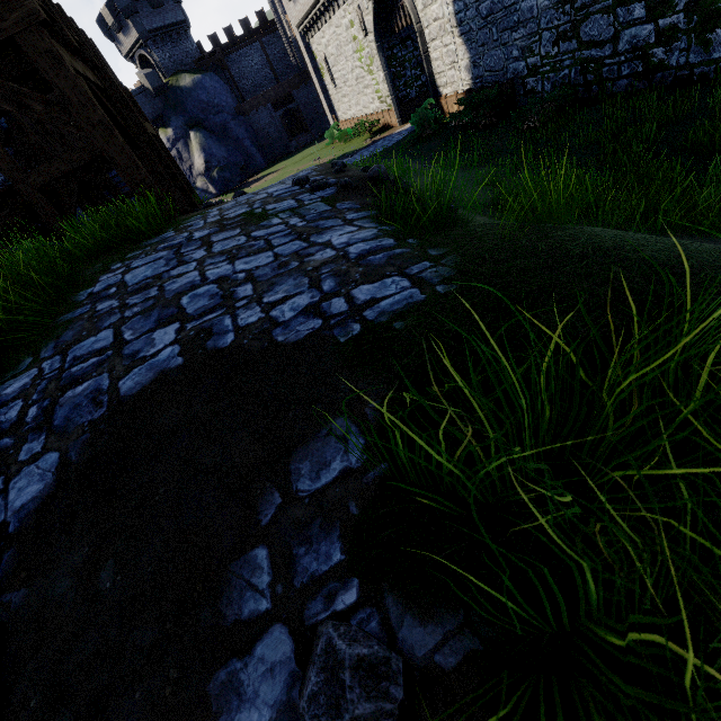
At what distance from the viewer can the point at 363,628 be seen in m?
1.05

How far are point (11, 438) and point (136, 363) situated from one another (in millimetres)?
832

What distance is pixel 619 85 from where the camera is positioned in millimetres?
11797

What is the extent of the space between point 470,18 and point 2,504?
2146 centimetres

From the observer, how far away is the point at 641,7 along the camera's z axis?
33.6ft

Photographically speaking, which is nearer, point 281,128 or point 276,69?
point 281,128

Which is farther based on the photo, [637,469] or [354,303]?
[354,303]

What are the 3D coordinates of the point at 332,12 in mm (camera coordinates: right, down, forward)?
(-1865, -23484, 24359)

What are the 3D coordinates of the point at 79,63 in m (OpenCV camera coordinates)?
(-4.78, -5.05, 6.13)

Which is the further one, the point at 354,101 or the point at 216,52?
the point at 216,52

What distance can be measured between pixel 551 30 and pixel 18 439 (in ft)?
60.2

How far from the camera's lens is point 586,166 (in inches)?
339

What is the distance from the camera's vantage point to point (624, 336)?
1443 millimetres

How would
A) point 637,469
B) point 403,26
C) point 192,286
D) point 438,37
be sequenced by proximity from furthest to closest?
point 403,26, point 438,37, point 192,286, point 637,469

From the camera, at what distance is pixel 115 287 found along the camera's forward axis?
3.31 m

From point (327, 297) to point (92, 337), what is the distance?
1885mm

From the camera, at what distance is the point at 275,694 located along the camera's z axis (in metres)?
1.03

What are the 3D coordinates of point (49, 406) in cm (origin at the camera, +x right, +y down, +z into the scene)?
(-198, 29, 229)

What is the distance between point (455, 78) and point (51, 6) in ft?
56.6

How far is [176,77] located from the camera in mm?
36406

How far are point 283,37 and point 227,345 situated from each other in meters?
51.3

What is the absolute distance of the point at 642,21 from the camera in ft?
34.1

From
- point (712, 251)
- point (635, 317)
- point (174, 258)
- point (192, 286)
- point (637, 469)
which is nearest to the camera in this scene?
point (637, 469)
